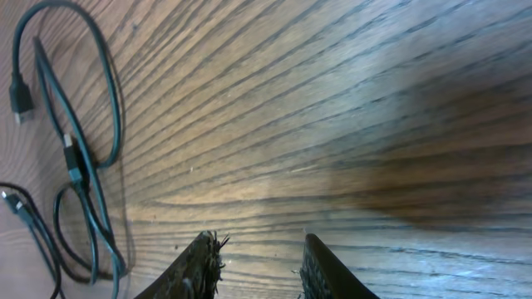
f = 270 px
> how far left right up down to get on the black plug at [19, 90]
211 mm left / 21 mm up
